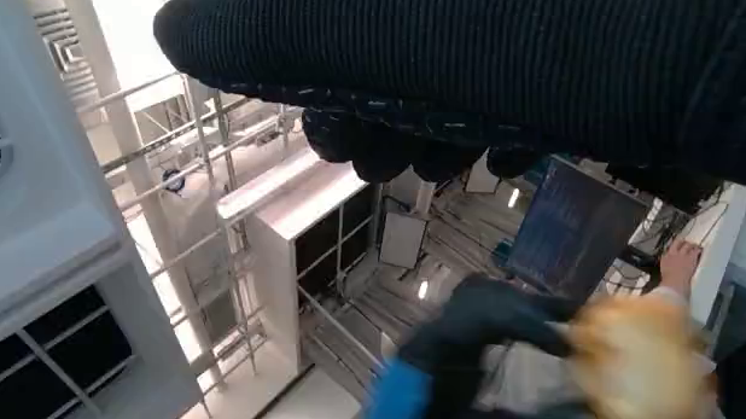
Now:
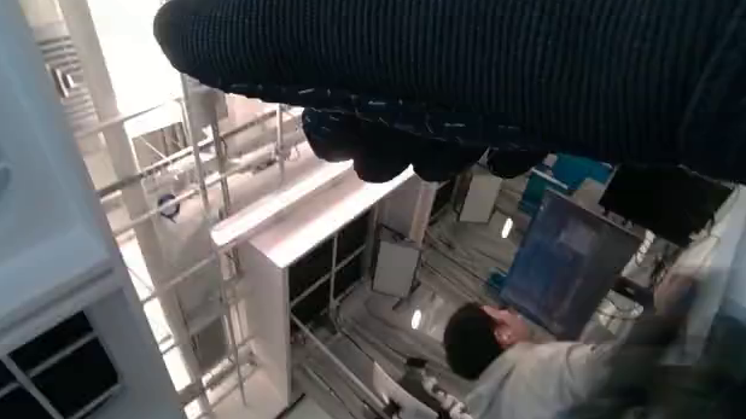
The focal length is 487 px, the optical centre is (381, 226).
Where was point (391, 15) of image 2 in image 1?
on the gripper
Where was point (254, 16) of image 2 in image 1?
on the gripper
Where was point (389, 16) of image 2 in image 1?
on the gripper
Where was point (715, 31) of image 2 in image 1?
on the gripper
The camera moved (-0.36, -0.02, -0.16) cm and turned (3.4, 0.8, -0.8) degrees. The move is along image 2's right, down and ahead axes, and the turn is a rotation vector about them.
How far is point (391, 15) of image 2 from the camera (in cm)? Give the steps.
Same point in image 1: it moves with the camera, so can't triangulate
Depth by eye ~ 6.1 cm
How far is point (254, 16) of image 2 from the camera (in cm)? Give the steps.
Same point in image 1: it moves with the camera, so can't triangulate
Depth by eye ~ 7.0 cm
